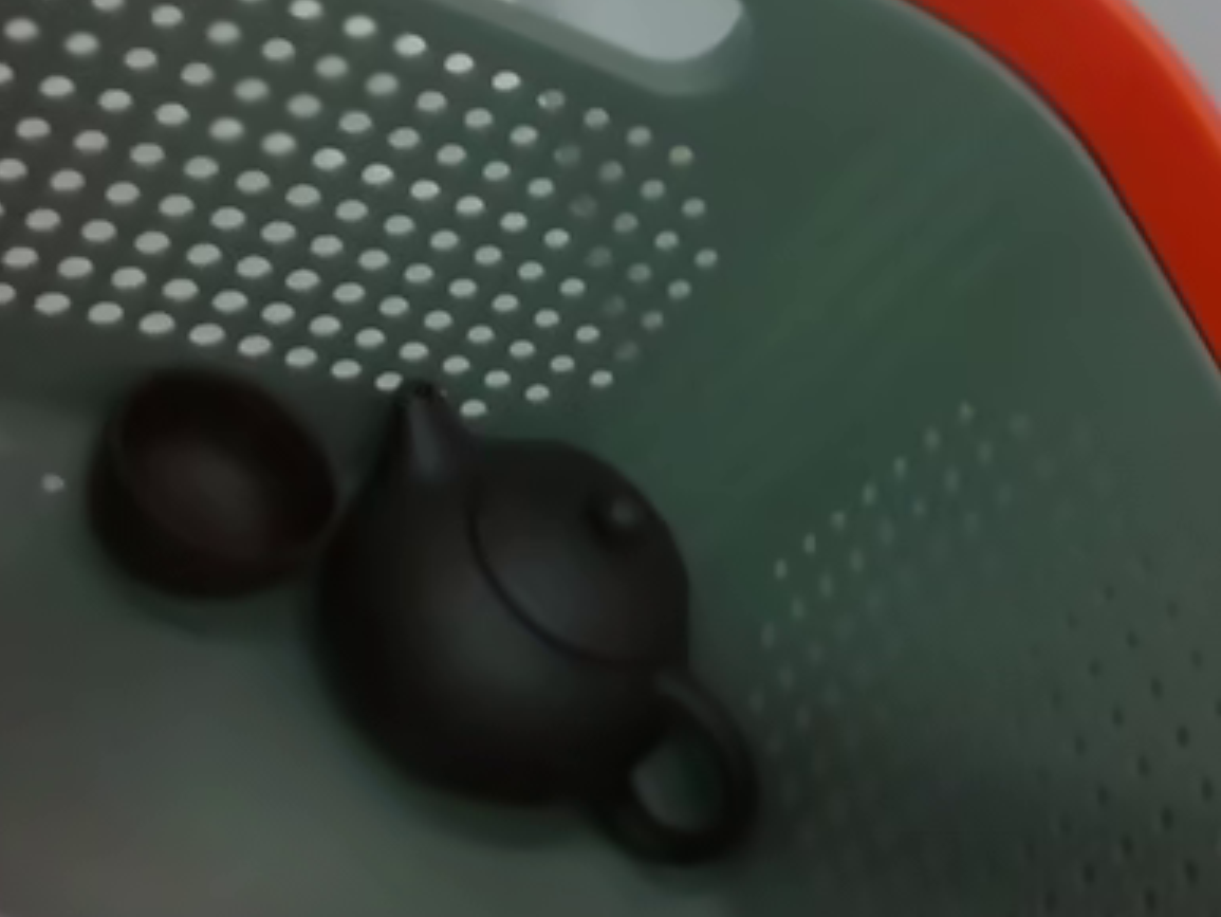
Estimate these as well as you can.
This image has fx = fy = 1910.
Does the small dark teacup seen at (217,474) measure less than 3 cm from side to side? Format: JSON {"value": false}
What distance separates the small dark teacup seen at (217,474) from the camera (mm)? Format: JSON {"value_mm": 381}
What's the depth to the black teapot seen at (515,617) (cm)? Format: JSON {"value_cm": 36.3}
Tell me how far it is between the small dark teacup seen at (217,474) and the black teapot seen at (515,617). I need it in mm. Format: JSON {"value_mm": 69}
